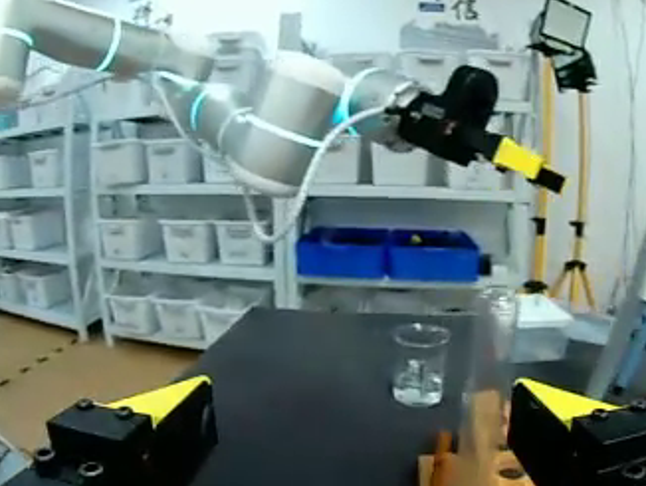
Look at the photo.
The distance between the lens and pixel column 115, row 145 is 202 centimeters.
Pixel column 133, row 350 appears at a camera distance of 224 centimeters.
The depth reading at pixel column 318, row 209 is 248 centimeters.
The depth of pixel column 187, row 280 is 241 centimeters.
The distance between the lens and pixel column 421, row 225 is 239 centimeters.
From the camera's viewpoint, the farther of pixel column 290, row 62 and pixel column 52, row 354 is pixel column 52, row 354.
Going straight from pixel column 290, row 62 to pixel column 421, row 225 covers 203 centimeters.
